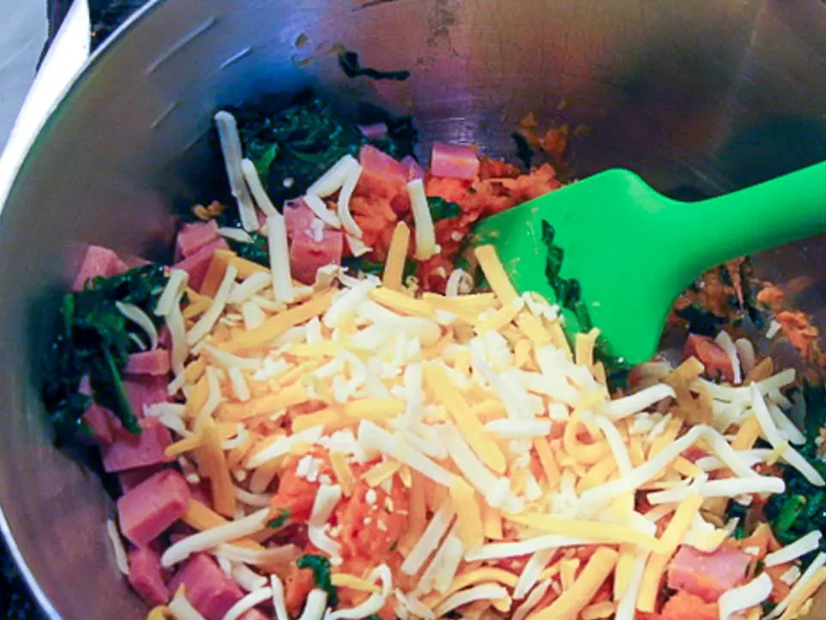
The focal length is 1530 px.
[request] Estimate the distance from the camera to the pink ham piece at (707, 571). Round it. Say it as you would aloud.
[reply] thirty-two centimetres
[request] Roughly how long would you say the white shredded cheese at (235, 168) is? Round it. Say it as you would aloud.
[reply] three centimetres
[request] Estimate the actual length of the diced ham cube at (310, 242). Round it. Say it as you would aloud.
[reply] two centimetres
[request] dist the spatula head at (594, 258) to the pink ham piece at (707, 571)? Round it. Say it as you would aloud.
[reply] eight centimetres
